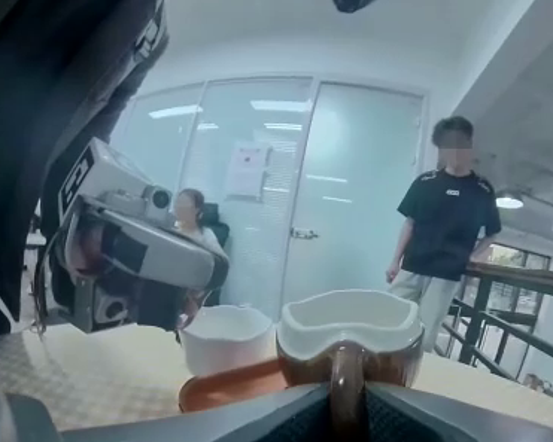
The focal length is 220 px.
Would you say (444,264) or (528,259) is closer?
(444,264)

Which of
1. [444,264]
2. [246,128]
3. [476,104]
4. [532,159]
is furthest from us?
[532,159]

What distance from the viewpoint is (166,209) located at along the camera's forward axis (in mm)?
229

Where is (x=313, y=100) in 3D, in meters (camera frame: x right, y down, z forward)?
(0.256, -1.003, 1.837)

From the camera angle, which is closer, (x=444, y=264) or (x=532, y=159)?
(x=444, y=264)

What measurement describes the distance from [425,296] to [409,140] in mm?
1240

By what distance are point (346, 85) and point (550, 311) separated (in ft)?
21.010

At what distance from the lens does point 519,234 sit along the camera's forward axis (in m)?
2.996

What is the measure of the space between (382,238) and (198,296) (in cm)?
159.2

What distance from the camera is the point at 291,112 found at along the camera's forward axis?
6.233 feet

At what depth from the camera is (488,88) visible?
3.147 feet

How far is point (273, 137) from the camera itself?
6.278 ft

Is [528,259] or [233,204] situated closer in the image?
[233,204]

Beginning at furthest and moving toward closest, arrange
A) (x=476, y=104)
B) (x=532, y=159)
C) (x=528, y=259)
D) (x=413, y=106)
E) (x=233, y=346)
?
(x=528, y=259) > (x=532, y=159) > (x=413, y=106) > (x=476, y=104) > (x=233, y=346)

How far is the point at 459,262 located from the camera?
89.4cm

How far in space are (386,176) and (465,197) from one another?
2.256 ft

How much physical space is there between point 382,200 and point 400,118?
2.312ft

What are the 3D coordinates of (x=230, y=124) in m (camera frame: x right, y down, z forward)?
(-0.425, -0.849, 2.073)

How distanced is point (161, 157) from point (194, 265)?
99.84 inches

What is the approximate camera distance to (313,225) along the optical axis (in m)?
1.727

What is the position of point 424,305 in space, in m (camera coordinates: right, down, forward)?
(0.751, 0.424, 0.939)

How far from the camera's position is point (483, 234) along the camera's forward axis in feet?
3.070

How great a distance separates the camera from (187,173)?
2.156 metres
